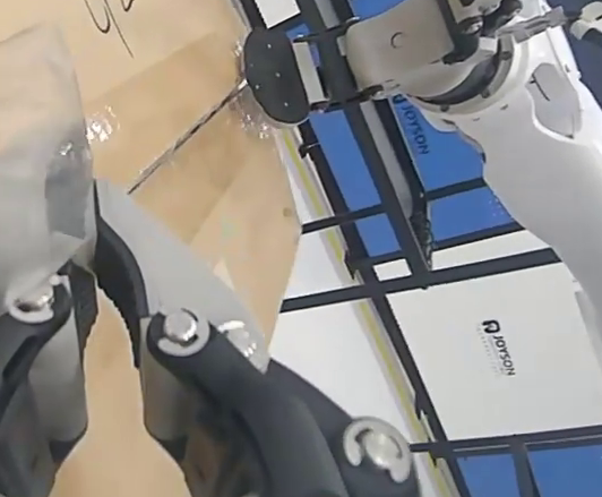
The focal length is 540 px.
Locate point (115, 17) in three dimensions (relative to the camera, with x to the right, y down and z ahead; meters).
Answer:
(-0.071, -0.093, 0.202)

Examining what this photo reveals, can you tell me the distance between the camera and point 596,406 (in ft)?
11.871

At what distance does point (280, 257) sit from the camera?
331 millimetres

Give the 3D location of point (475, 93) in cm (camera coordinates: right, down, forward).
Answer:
(10.9, -9.9, 38.2)

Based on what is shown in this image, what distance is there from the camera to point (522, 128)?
0.427m

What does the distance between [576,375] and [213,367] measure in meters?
3.805

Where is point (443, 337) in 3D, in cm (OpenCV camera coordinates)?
(78.3, 50.1, 357.5)

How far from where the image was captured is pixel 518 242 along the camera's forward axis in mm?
3373

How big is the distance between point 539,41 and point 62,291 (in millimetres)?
386

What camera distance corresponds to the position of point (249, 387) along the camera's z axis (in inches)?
3.23

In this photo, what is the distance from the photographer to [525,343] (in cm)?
349.4

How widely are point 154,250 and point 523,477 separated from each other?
1.706 meters

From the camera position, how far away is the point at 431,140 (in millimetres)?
2992

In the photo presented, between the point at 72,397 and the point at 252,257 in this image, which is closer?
the point at 72,397

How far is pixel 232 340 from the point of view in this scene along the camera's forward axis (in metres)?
0.090

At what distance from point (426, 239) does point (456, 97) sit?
66.3cm

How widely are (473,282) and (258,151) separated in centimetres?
317.1

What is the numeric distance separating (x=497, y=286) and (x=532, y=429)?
0.971 metres

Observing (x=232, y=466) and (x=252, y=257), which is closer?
(x=232, y=466)

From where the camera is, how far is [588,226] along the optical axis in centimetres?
46.6
